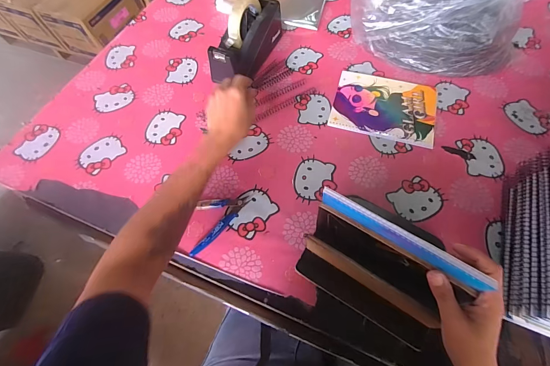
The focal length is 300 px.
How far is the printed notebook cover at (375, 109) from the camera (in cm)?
59.3
